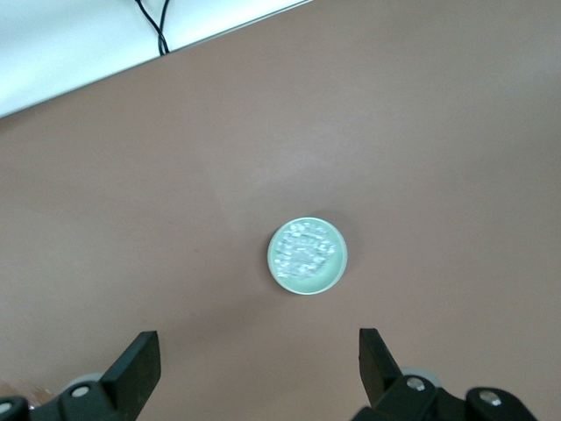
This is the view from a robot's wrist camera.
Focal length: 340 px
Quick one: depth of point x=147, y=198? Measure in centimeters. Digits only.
62.2
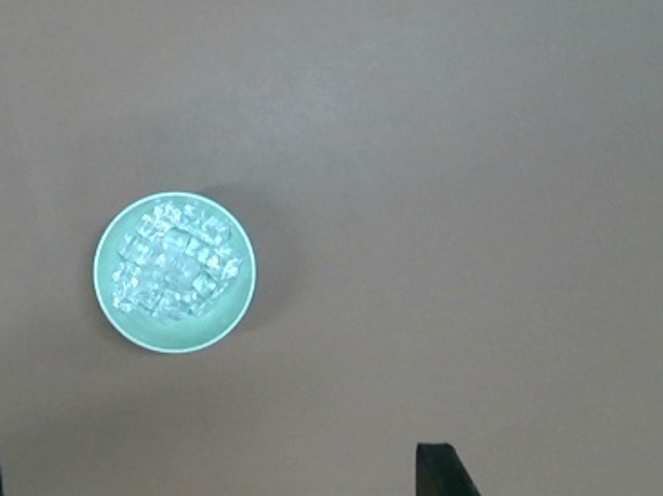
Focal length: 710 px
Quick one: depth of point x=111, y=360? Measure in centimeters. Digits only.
62.6
